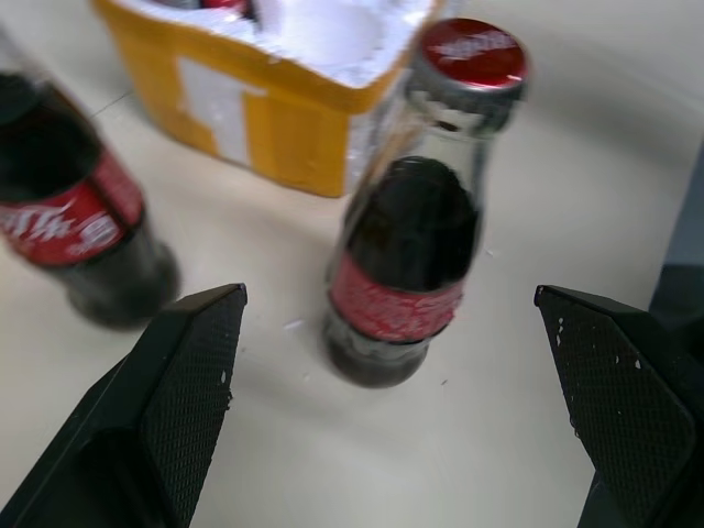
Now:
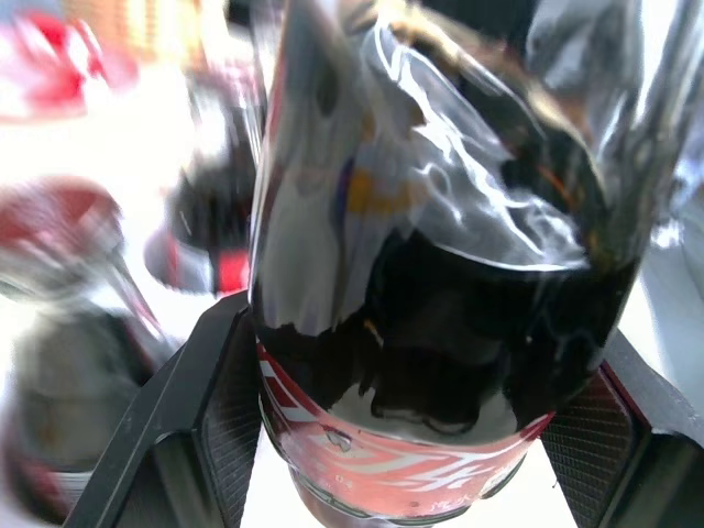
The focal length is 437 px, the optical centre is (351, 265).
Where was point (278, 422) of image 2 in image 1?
on the gripper
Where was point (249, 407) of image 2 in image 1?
on the gripper
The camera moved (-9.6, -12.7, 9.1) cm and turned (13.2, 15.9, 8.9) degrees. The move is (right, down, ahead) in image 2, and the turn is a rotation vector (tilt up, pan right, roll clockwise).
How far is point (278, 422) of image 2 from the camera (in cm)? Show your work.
Same point in image 1: it moves with the camera, so can't triangulate
Depth ~ 7.1 cm
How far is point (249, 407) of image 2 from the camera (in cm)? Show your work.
Same point in image 1: it moves with the camera, so can't triangulate
Depth ~ 7.4 cm
